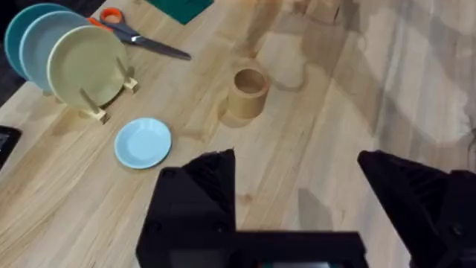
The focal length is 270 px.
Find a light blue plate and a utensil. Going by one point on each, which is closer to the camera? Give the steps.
Light blue plate: at (143, 142), depth ≈ 39.3 cm
Utensil: at (113, 19), depth ≈ 49.3 cm
Compare the depths: 39.3 < 49.3
Closer to the camera: light blue plate
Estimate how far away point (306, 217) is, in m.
0.361
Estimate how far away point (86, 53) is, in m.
0.354
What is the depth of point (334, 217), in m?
0.363
